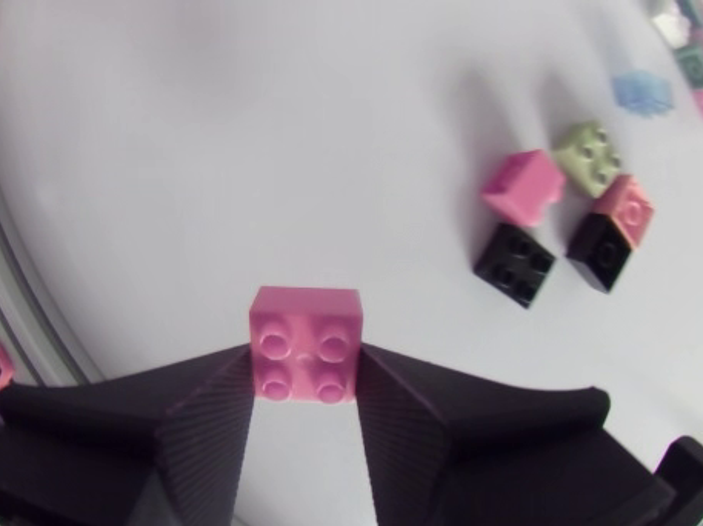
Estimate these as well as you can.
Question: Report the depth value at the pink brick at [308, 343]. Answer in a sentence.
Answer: From the viewpoint of this photo, the pink brick at [308, 343] is 9.4 cm away.

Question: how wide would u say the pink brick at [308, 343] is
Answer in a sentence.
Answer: The pink brick at [308, 343] is roughly 3.1 cm across.

